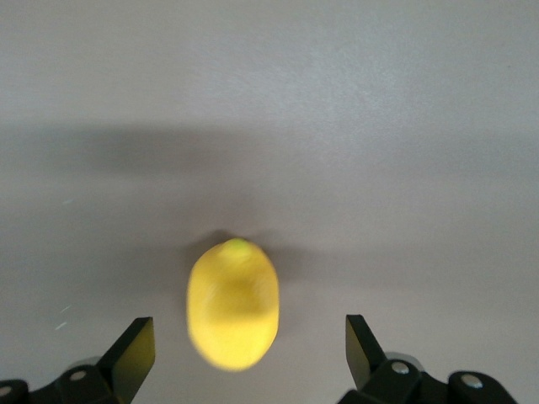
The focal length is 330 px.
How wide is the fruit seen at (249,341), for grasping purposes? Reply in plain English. 0.060 meters or so.
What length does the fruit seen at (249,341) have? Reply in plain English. I'd say 0.087 meters.
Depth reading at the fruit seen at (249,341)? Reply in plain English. 0.205 meters, roughly.
